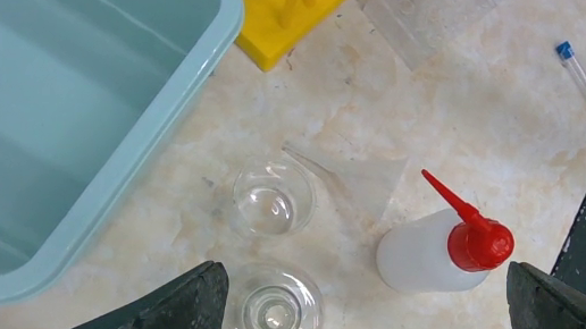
(1) If a crop mistakenly cut the squeeze bottle at (442,251) out of the photo, which half was kept, right or left?
Solution: left
(2) Which way must the camera pan, left or right, for the squeeze bottle at (442,251) to arrive at the middle of the frame?
Solution: right
